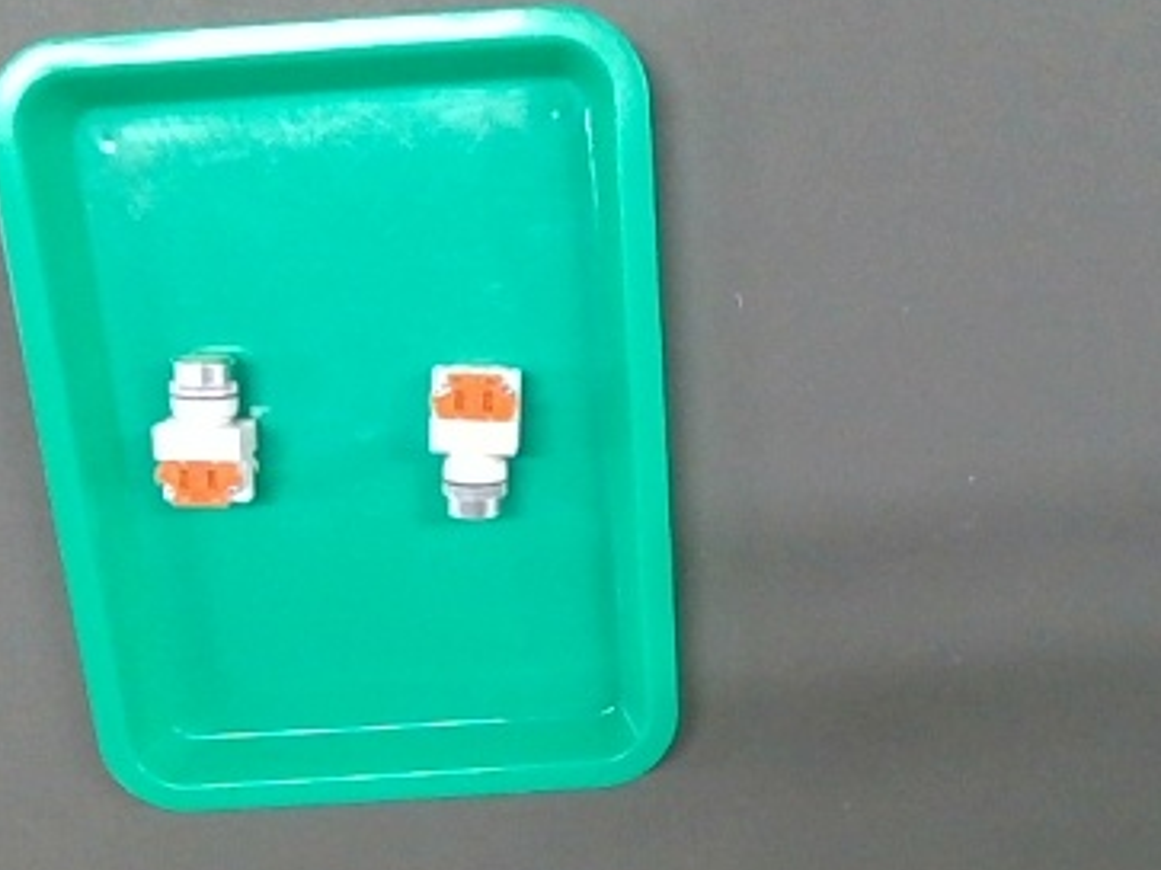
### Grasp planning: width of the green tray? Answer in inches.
To fit around the green tray, the fingers should spread 10.3 inches.

